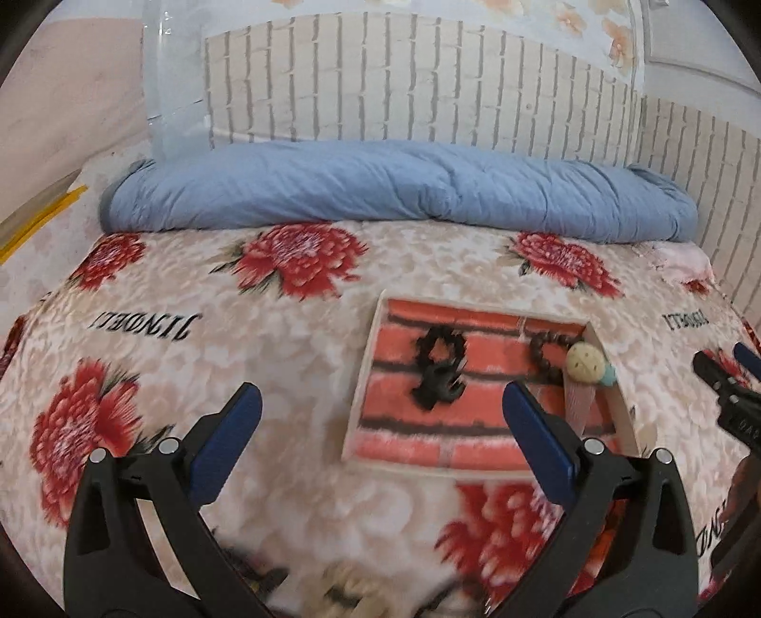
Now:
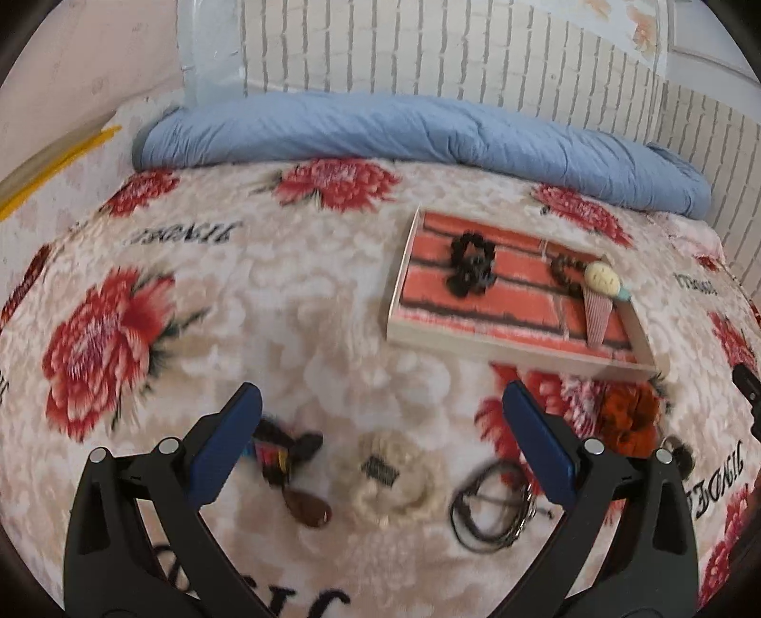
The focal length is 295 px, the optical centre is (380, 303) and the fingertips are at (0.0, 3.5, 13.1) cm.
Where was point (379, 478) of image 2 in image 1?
[342, 602]
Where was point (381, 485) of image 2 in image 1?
[344, 608]
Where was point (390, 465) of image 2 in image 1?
[351, 594]
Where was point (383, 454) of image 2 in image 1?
[344, 586]
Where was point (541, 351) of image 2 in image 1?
[512, 464]
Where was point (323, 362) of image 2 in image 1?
[283, 494]
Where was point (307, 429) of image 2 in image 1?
[272, 561]
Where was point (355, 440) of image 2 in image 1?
[317, 571]
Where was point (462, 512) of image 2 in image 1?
out of view
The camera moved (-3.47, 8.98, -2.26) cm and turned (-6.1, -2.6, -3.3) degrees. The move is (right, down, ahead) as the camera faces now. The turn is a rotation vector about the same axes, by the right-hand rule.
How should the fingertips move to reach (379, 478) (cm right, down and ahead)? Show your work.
Same point in image 1: (342, 602)
Lens distortion: too large to triangulate
Depth by eye ≈ 17.7 cm
Right of the camera ≈ 0.0 cm
Down from the camera ≈ 12.1 cm
From the fingertips = (right, down, depth) − fingertips = (0.0, 12.1, 17.7) − (0.0, 3.5, 13.1) = (0.0, 8.6, 4.6) cm
If I closed now, would that point be between the fingertips? no
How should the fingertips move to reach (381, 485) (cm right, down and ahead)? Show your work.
Same point in image 1: (344, 608)
Lens distortion: too large to triangulate
Depth by eye ≈ 17.7 cm
Right of the camera ≈ 0.1 cm
Down from the camera ≈ 12.7 cm
From the fingertips = (right, down, depth) − fingertips = (0.1, 12.7, 17.7) − (0.0, 3.5, 13.1) = (0.1, 9.2, 4.6) cm
If I closed now, would that point be between the fingertips? no
